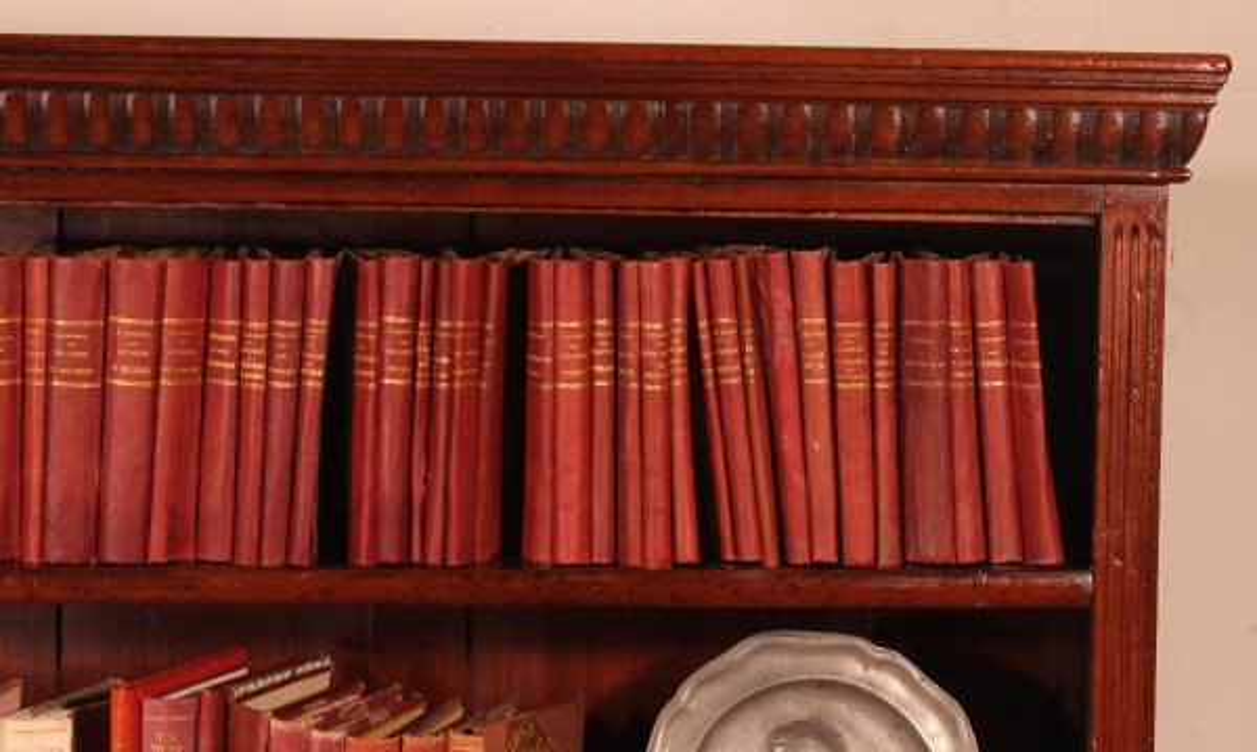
Prompt: Estimate, in the real 3D scene, the distance from the faded red book cover located at column 816, row 401 to the red clothbound book located at column 311, row 407. In centimetres, please. Just the number.
Response: 31.9

Prompt: wondering how long the faded red book cover located at column 816, row 401 is
In centimetres, please. Just the number.
Response: 19.7

Prompt: Where along the depth axis is the faded red book cover located at column 816, row 401, counting from the camera? In centimetres, please. Just the number.
Response: 111.6

Prompt: Tell me how long the red clothbound book located at column 311, row 407 is, end to end. In centimetres, please. Just the number.
Response: 19.3

